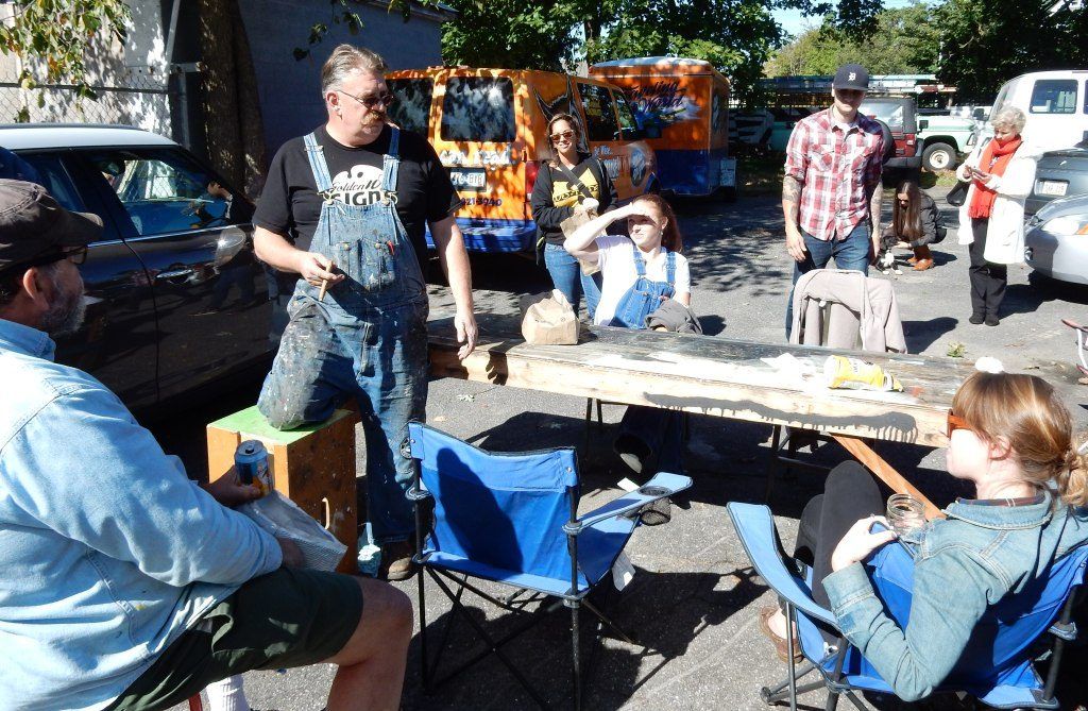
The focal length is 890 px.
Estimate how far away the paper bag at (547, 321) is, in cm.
386.9
